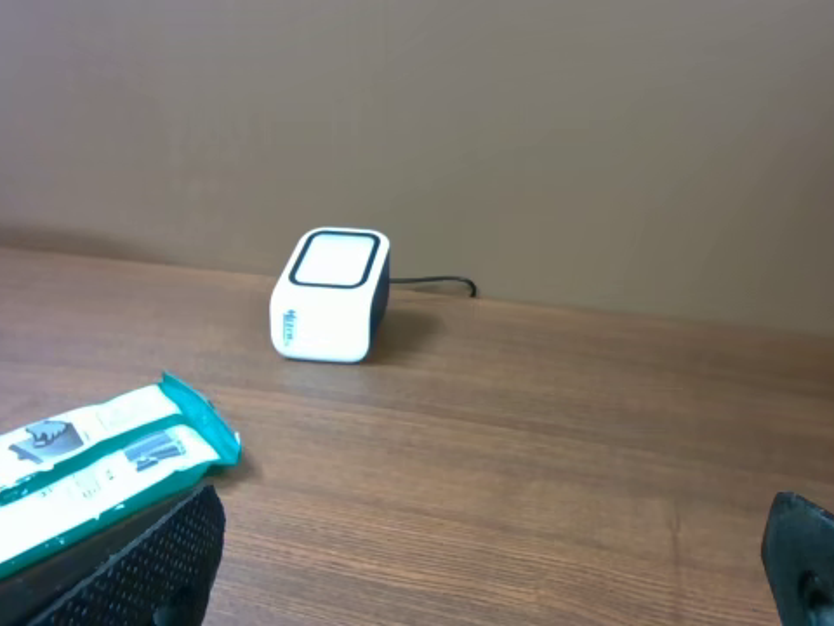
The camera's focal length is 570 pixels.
Is the gripper currently to the right of the pale green pouch, so that it must move left? Return a boolean.
True
how far do the fingers have to go forward to get to the pale green pouch
(in centimetres)
About 18.6 cm.
